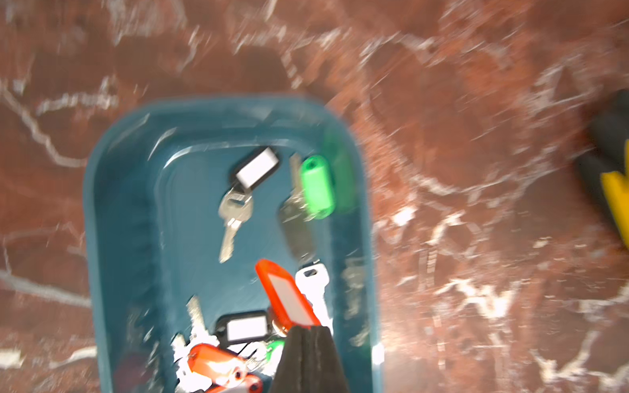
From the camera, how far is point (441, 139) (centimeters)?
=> about 25.8 centimeters
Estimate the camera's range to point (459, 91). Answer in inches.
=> about 10.2 inches
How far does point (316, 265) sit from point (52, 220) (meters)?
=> about 0.205 meters
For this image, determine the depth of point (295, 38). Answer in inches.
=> about 8.9 inches
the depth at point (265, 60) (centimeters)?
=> about 22.3 centimeters
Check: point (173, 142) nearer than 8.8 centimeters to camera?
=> nope
